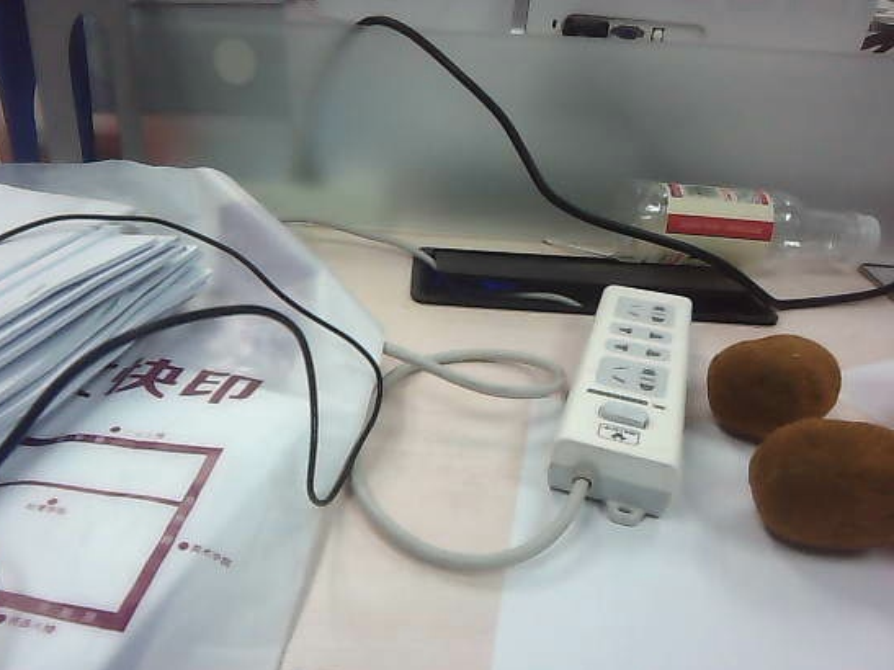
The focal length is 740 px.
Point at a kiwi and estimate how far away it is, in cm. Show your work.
Location: (819, 473)
Edge pixels: (821, 420), (821, 548)
Span in the image = 548 − 420 = 128 px
Physical span ≈ 5.5 cm
Distance from the camera = focal length × physical span ÷ span in the image = 740 × 5.5 ÷ 128 = 31.8 cm
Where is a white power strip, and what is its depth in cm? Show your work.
Location: (620, 440)
Edge pixels: (570, 389), (684, 418)
Span in the image = √((684 − 570)² + (418 − 389)²) = 118 px
Physical span ≈ 5.5 cm
Distance from the camera = focal length × physical span ÷ span in the image = 740 × 5.5 ÷ 118 = 34.5 cm
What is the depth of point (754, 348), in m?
0.39
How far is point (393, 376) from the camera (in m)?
0.45
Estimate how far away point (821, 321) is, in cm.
54.5
